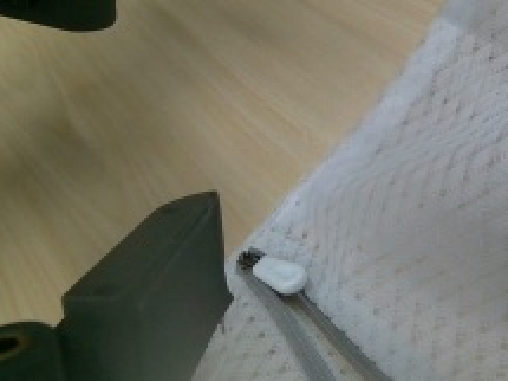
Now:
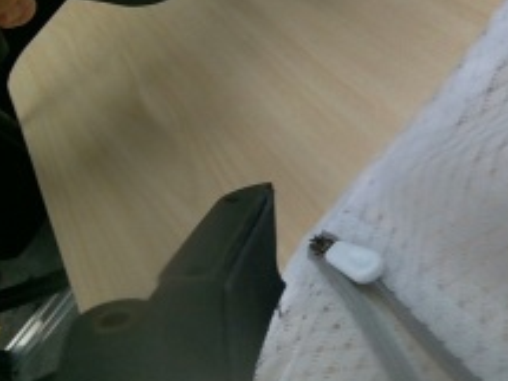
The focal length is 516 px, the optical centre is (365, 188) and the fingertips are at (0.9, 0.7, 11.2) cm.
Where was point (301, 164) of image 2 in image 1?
[231, 185]
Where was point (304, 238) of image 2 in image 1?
[232, 254]
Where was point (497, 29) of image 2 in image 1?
[412, 70]
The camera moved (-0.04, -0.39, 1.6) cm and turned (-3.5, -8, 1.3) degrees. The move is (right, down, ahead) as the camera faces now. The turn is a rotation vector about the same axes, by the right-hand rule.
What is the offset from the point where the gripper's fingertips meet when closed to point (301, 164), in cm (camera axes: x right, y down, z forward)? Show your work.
Match in image 1: (231, 185)
Lens distortion: small
With the camera's turn undone = (231, 185) rotated by (3.5, 8, -1.3) degrees = (305, 156)
Disparity in y = 156 - 164 = -8 px, too small to triangulate
Depth by eye ≈ 19.1 cm
Right of the camera = (x - centre x) * depth / focal length = (301 - 365) * 19.1 / 516 = -2.4 cm
Down from the camera = (y - centre y) * depth / focal length = (164 - 188) * 19.1 / 516 = -0.9 cm
Offset = (right, down, depth) - fingertips = (-2.4, -0.9, 19.1) - (0.9, 0.7, 11.2) = (-3.3, -1.6, 7.9) cm
Between the fingers? no
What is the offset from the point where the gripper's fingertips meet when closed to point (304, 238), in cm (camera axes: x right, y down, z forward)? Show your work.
Match in image 1: (232, 254)
Lens distortion: small
With the camera's turn undone = (232, 254) rotated by (3.5, 8, -1.3) degrees = (308, 223)
Disparity in y = 223 - 238 = -15 px
Pixels from centre = 223 - 188 = 35 px
Depth = (focal length * move down - pixels from centre * move ahead) / disparity = (516 * (-0.39) - 35 * 1.6) / (-15) = (-201.24 - 56) / (-15) = -257.24 / (-15) = 17.1 cm
Right of the camera = (x - centre x) * depth / focal length = (304 - 365) * 17.1 / 516 = -2.0 cm
Down from the camera = (y - centre y) * depth / focal length = (238 - 188) * 17.1 / 516 = 1.7 cm
Offset = (right, down, depth) - fingertips = (-2.0, 1.7, 17.1) - (0.9, 0.7, 11.2) = (-2.9, 1.0, 5.9) cm
Between the fingers? no
